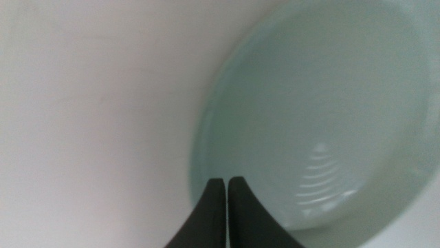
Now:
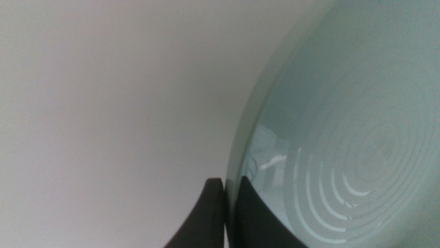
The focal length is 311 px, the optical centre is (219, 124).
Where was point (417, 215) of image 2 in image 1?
out of view
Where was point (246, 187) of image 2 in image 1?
on the gripper
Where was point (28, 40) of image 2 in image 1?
out of view
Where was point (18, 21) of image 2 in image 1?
out of view
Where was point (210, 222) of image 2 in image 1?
on the gripper
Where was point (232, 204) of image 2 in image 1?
on the gripper
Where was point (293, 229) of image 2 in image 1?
on the gripper
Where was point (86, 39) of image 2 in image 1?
out of view
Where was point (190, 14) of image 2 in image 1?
out of view
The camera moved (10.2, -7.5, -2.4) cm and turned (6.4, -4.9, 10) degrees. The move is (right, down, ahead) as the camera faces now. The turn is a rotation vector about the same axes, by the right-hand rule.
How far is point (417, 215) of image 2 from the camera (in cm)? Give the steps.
Same point in image 1: out of view, so can't triangulate
Estimated depth ~ 19.7 cm
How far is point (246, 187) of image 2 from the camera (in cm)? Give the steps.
Same point in image 1: it moves with the camera, so can't triangulate
Estimated depth ~ 10.8 cm
